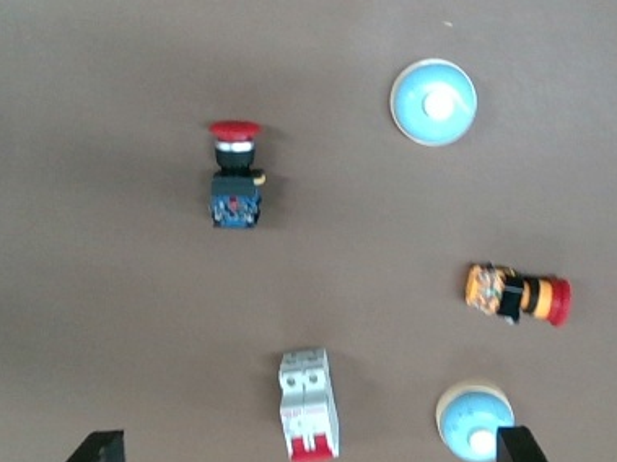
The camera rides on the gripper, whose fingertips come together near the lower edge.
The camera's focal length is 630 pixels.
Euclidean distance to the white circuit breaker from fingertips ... 12.6 inches
